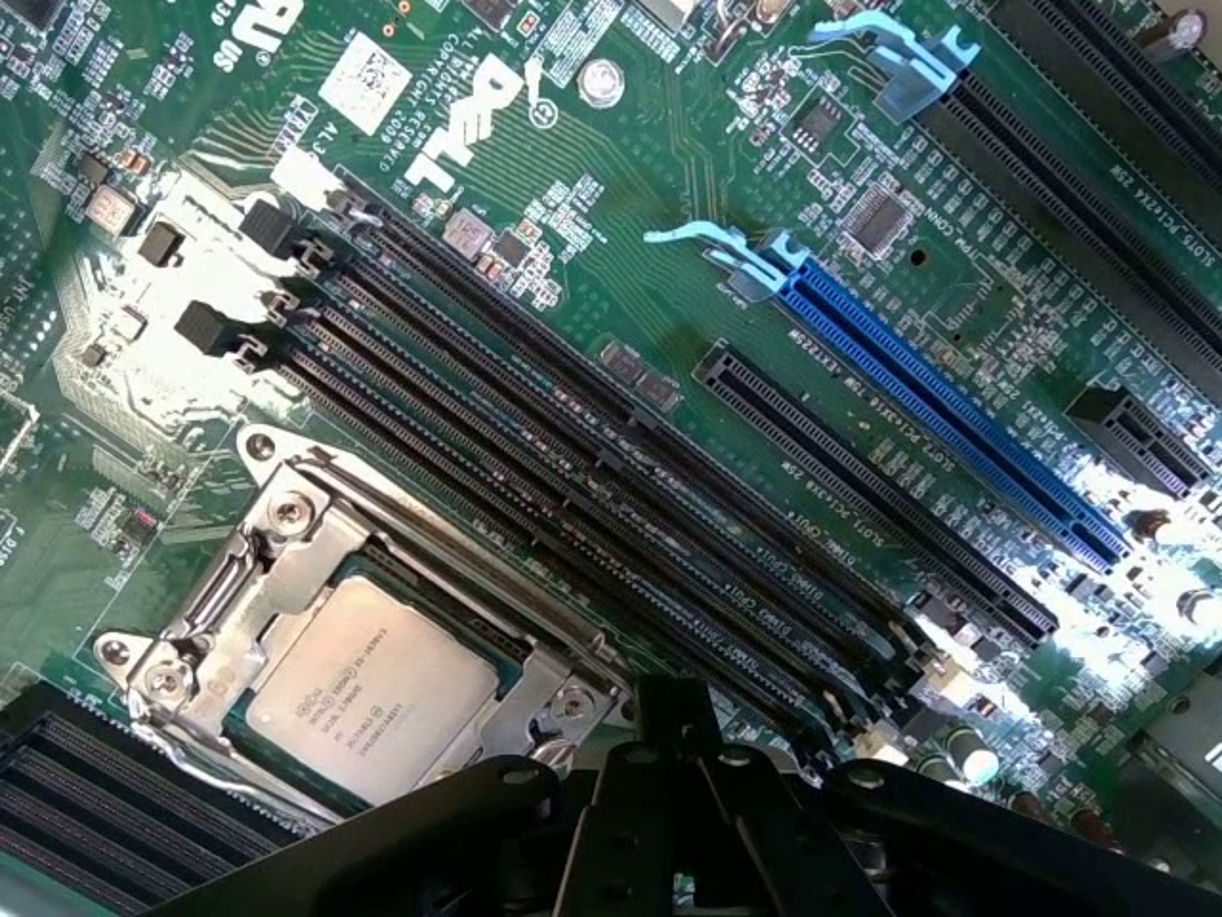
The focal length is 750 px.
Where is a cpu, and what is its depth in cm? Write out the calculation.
Location: (373, 684)
Opposite edges: (299, 642), (445, 752)
Span in the image = √((445 − 299)² + (752 − 642)²) = 183 px
True span ≈ 3.7 cm
Depth = focal length × true span ÷ span in the image = 750 × 3.7 ÷ 183 = 15.2 cm
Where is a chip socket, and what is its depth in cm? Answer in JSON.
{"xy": [289, 575], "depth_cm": 14.5}
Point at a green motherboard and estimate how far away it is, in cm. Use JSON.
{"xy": [631, 213], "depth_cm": 13.7}
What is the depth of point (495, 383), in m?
0.141
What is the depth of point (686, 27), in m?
0.129
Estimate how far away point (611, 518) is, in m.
0.148
